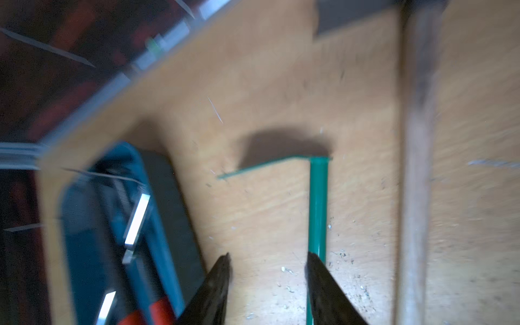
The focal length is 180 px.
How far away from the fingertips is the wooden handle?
roughly 252 millimetres

